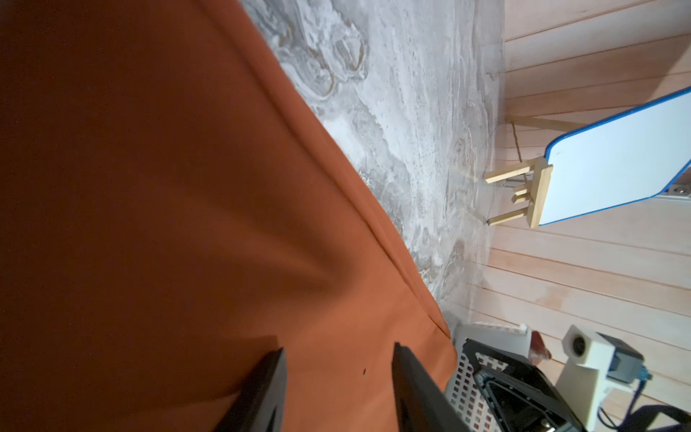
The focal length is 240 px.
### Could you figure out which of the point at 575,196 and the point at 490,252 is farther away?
The point at 490,252.

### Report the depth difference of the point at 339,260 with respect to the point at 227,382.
It's 3.4 cm deeper.

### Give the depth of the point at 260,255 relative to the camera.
That's 8.1 cm.

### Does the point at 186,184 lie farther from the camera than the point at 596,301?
no

